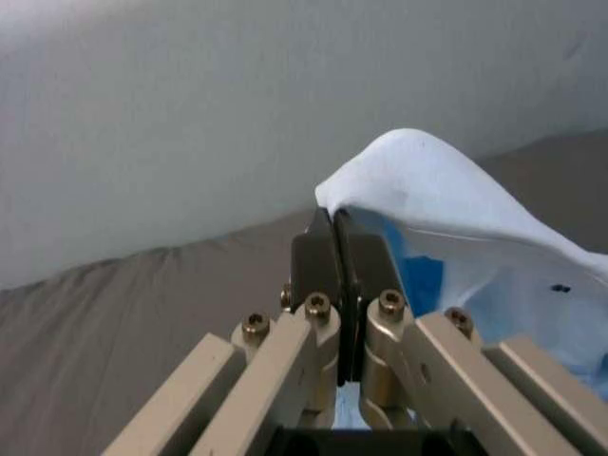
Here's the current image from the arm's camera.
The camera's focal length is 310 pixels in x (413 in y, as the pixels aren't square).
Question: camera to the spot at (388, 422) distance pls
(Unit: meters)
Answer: Its depth is about 0.096 meters.

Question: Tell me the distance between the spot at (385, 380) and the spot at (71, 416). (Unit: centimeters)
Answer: ~54.0 centimeters

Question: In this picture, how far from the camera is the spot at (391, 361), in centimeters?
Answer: 9.1 centimeters from the camera.

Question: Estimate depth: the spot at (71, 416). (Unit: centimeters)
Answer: Looks like 45.4 centimeters.

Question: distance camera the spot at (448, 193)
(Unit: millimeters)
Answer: Looks like 150 millimeters.

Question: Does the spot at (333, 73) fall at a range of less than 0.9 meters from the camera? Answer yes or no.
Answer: yes

